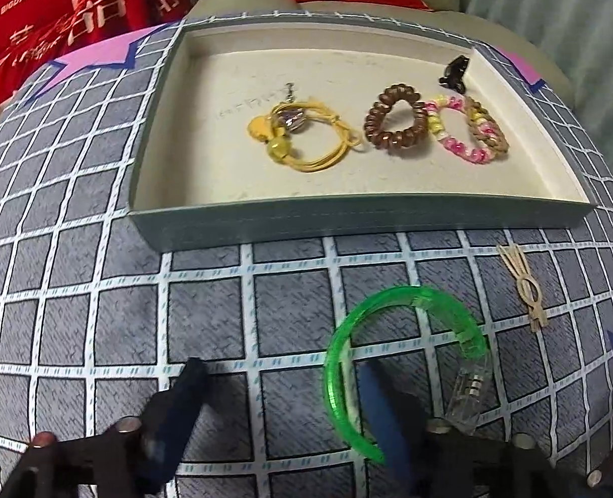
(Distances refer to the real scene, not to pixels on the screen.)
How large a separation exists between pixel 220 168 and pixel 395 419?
0.148m

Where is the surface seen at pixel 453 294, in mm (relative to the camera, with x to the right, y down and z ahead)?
(74, 21, 143)

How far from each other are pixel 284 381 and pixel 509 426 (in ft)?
0.381

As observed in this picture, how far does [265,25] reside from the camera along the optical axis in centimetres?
22.1

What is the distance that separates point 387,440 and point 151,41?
0.409m

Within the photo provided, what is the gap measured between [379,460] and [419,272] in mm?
90

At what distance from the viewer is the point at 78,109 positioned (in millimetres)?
203

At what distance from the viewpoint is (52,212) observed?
14.9cm

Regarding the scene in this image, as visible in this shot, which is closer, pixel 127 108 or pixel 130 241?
pixel 130 241

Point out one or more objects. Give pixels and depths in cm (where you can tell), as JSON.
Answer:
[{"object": "grey tray", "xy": [159, 152], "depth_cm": 14.9}, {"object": "cream hair clip", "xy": [524, 288], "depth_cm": 14.7}, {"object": "green translucent bangle", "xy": [405, 338]}, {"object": "yellow cord bracelet", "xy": [305, 137]}]

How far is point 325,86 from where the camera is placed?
0.698ft

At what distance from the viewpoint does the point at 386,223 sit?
0.146 meters

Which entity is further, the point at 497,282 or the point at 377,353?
the point at 497,282

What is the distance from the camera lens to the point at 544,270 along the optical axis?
0.517 feet

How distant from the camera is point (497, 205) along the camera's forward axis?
139 millimetres

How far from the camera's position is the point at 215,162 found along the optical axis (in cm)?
16.6

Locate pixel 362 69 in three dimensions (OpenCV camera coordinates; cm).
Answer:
(5.0, -15.6, 23.4)

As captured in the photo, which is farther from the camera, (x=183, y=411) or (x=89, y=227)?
(x=89, y=227)
